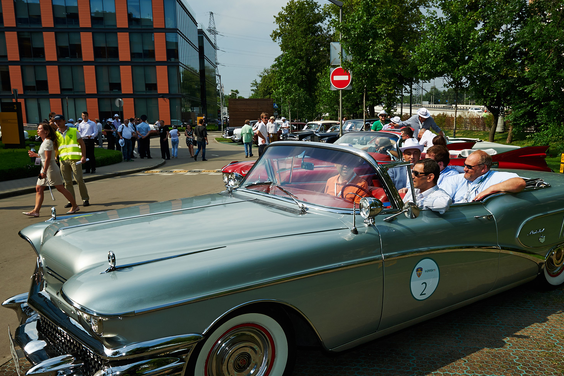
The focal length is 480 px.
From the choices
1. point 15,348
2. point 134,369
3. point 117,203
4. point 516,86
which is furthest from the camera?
point 516,86

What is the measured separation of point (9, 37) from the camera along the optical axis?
5384cm

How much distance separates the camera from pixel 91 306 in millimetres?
2350

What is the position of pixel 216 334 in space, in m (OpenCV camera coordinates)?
(-0.36, 0.81, 2.62)

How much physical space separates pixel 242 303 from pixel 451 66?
2455 centimetres

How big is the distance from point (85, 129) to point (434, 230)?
1598cm

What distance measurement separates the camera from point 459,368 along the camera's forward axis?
3329 millimetres

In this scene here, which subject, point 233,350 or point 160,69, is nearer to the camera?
point 233,350

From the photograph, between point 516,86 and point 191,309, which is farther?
point 516,86

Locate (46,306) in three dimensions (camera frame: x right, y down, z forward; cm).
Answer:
(-142, 71, 297)

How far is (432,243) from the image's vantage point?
3419 mm

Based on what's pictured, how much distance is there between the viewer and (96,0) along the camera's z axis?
52.9 meters

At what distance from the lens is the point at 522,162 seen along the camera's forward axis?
293 inches

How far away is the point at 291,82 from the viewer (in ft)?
166

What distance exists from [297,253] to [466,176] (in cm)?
252

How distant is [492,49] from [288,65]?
3130 centimetres

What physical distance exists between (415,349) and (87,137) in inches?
584

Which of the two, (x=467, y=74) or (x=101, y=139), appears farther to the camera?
(x=101, y=139)

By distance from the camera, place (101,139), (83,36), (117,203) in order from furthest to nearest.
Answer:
(83,36) > (101,139) > (117,203)

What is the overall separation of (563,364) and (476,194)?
1673 mm

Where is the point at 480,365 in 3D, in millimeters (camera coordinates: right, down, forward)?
(1458, 1300, 3362)

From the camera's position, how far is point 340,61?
1567 cm

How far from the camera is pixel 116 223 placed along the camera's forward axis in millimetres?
3443
